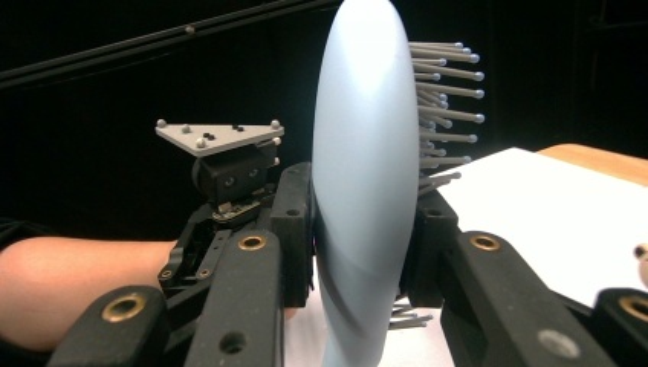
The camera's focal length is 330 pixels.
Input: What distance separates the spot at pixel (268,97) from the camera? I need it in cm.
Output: Around 96.0 centimetres.
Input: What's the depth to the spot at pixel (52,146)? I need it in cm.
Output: Depth: 84.9 centimetres.
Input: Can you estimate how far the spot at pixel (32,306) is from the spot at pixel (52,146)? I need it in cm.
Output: About 76.2 centimetres.
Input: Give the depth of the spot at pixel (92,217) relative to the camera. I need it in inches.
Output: I'd estimate 36.7 inches.
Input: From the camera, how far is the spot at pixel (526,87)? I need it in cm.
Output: Looks like 123.8 centimetres.
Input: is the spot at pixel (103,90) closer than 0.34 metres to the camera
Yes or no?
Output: No
